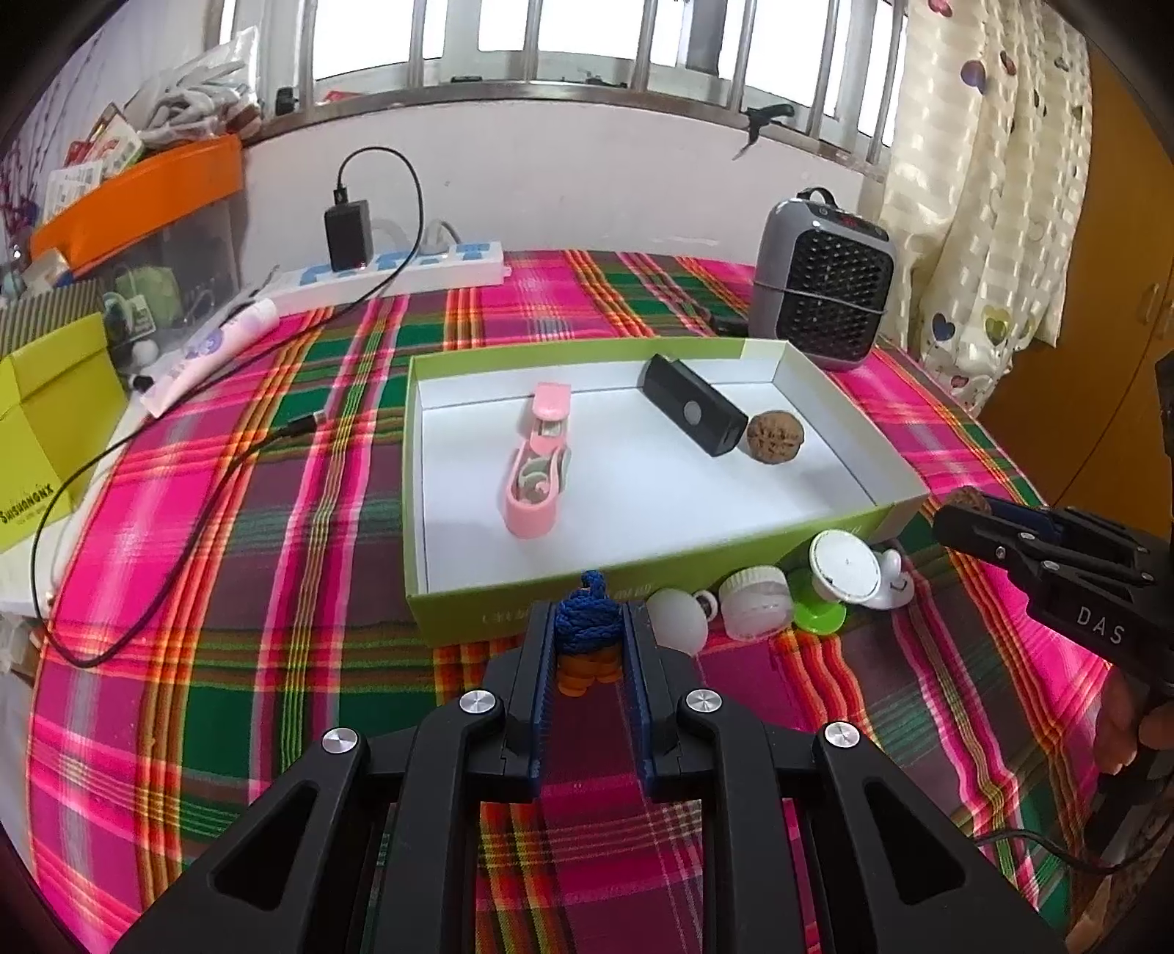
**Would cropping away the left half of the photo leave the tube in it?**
No.

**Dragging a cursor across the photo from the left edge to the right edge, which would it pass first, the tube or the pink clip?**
The tube.

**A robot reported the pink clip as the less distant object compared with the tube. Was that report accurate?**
Yes.

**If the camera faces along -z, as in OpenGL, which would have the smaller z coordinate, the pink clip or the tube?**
The tube.

